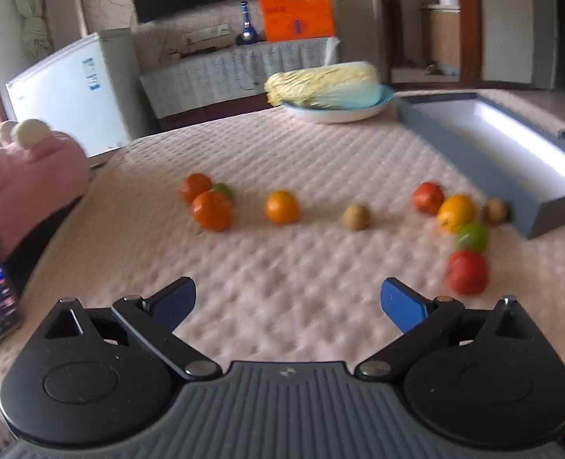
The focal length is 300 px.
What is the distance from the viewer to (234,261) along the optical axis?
230 mm

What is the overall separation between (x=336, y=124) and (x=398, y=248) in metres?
0.217

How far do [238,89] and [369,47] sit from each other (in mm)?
1073

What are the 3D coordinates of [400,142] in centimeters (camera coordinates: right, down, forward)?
(13.3, -9.7, 30.4)

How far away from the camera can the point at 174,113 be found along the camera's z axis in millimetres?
1774

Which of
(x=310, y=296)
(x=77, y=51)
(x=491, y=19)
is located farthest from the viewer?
(x=491, y=19)

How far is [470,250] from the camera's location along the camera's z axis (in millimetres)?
175

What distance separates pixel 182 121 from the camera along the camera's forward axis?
5.924 feet

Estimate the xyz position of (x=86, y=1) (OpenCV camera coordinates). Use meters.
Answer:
(-1.545, -1.716, 1.350)

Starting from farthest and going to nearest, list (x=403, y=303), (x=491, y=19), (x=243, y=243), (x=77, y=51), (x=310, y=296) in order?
(x=491, y=19)
(x=77, y=51)
(x=243, y=243)
(x=310, y=296)
(x=403, y=303)

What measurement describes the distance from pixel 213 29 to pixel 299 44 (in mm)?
722

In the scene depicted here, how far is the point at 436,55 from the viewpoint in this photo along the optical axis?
2.142 m

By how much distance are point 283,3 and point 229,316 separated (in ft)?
5.831

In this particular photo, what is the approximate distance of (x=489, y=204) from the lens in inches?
7.93

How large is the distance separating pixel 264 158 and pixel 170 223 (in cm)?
12.9

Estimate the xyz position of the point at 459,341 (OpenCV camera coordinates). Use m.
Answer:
(0.057, 0.038, 0.079)

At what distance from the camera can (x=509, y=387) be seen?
0.139 feet

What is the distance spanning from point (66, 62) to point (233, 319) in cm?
189.5

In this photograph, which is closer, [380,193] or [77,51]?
[380,193]

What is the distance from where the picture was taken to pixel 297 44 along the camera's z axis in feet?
4.941

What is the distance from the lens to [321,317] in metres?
0.181

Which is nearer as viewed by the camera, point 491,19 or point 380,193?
point 380,193

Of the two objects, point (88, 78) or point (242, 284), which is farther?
point (88, 78)
